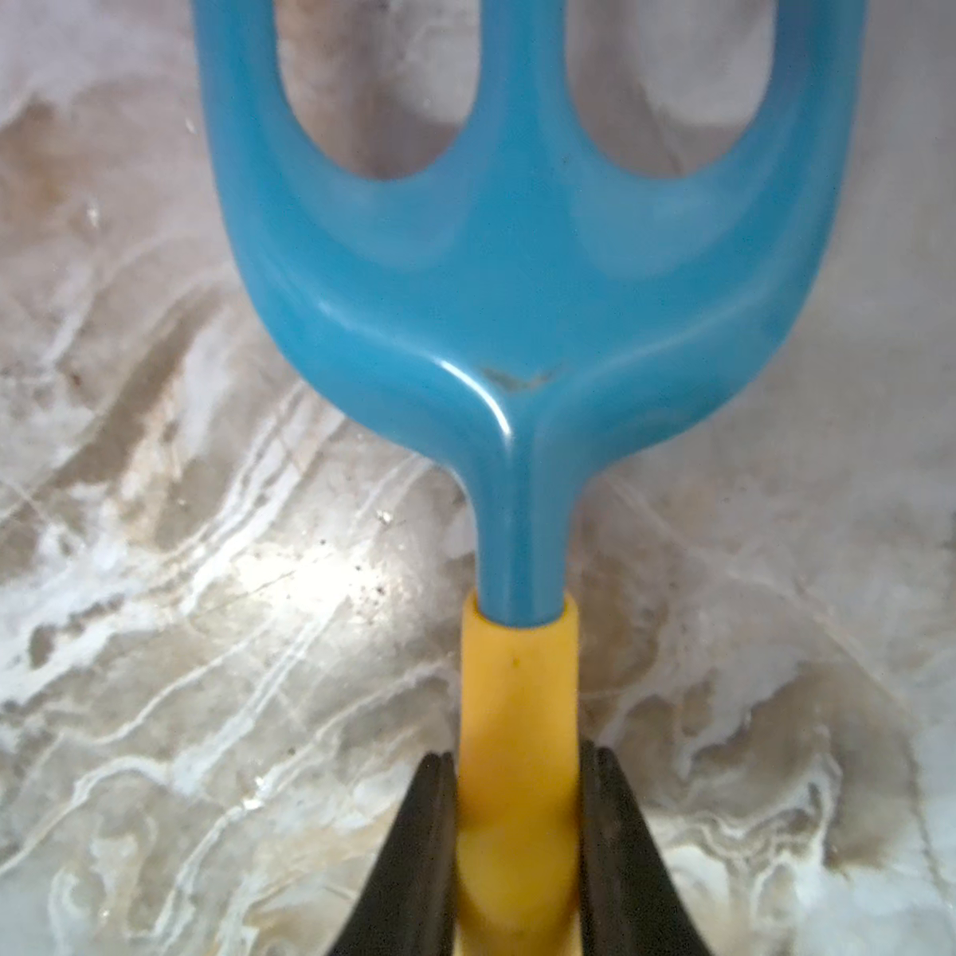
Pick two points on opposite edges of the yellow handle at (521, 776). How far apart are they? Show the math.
Real size ≈ 1.7 cm
Edge pixels: (458, 776), (578, 777)
Apparent size = sqrt((578 - 458)^2 + (777 - 776)^2) = 120 px
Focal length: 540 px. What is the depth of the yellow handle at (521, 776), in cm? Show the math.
Depth = focal length * real size / apparent size = 540 * 1.7 / 120 = 7.7 cm
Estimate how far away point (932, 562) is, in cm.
8.9
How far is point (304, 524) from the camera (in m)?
0.093
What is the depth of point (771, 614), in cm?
9.3
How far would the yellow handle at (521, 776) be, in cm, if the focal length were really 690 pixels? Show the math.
Depth = focal length * real size / apparent size = 690 * 1.7 / 120 = 9.8 cm
